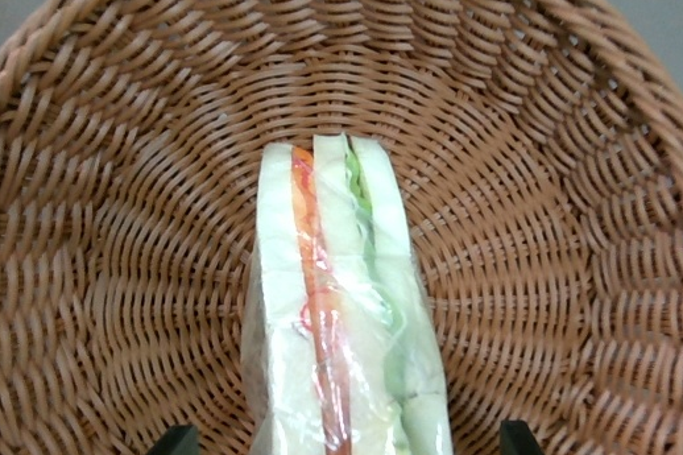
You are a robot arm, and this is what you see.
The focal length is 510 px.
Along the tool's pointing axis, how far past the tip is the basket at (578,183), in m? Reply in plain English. Moving straight along its axis, the tool tip reaches the level of the basket at (578,183) after 0.062 m.
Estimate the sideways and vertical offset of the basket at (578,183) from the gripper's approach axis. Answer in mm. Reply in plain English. In the gripper's frame, pointing the fingers straight at the basket at (578,183) calls for a shift of 94 mm to the right and 68 mm up.
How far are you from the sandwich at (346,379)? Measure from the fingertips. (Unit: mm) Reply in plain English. The distance separating the sandwich at (346,379) from the fingertips is 37 mm.
